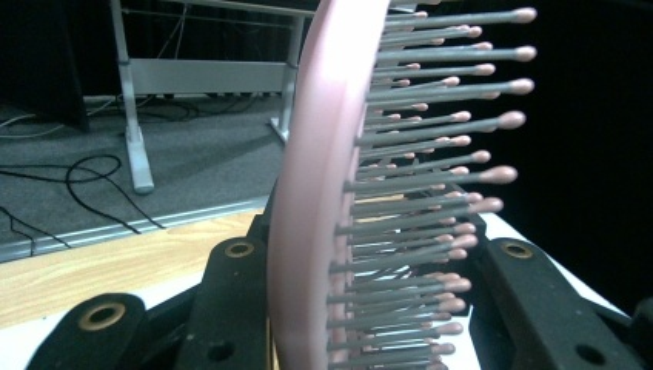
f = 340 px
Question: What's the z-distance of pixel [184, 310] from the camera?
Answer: Somewhere near 0.065 m.

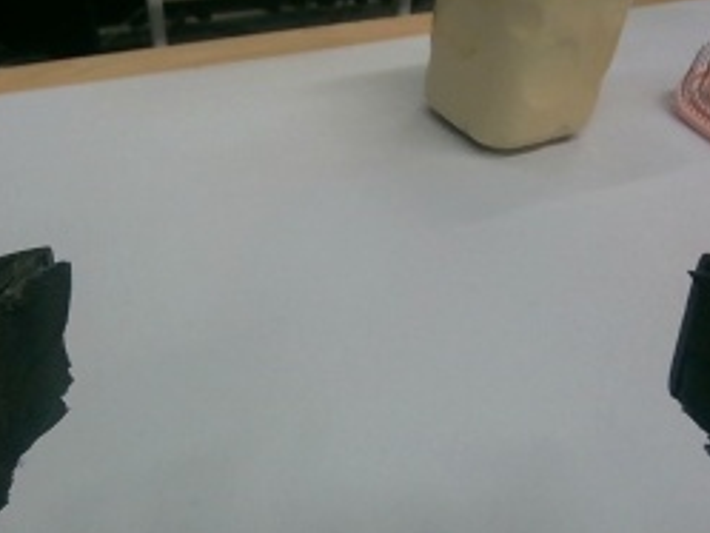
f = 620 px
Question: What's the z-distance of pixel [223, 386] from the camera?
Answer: Somewhere near 0.225 m.

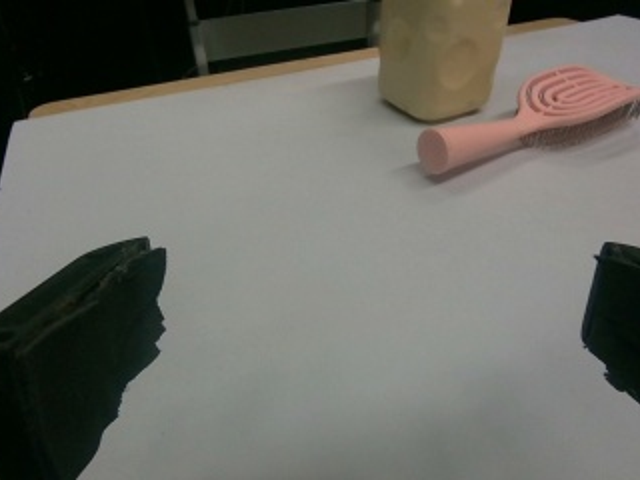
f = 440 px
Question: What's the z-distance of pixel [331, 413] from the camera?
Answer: Somewhere near 0.175 m.

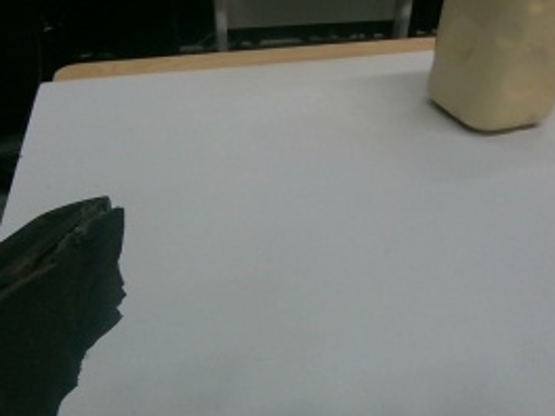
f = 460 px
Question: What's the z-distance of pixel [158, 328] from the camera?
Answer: Somewhere near 0.205 m.

